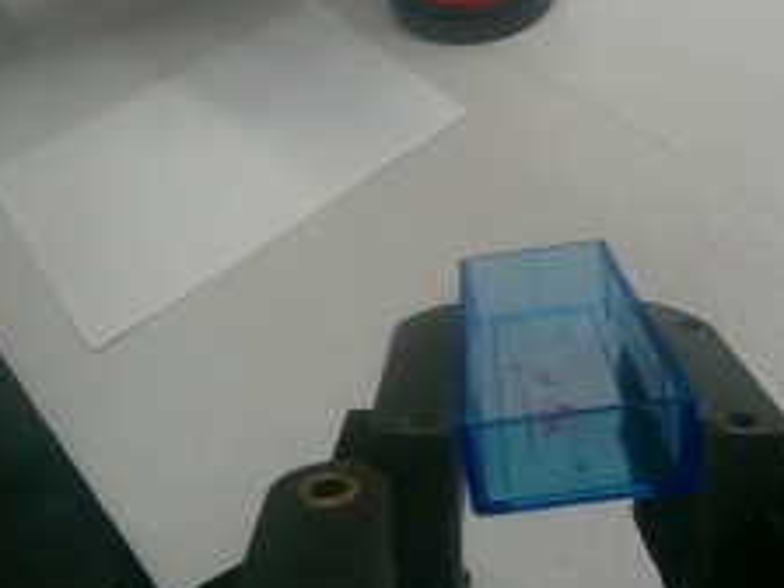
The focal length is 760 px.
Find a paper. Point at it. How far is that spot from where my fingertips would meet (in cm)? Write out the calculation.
Where the fingertips would meet: pixel (538, 368), depth ≈ 11.2 cm
Paper: pixel (173, 183), depth ≈ 26.7 cm
Forward = object depth - fingertip depth = 26.7 - 11.2 = 15.5 cm
Right of the fingertips ≈ -11.6 cm
Down from the fingertips ≈ -5.6 cm
Distance = √(forward² + right² + down²) = √(15.5² + (-11.6)² + (-5.6)²) = 20.2 cm
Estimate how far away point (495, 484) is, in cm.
7.9
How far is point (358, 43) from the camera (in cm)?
30.2
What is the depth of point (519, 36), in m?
0.295
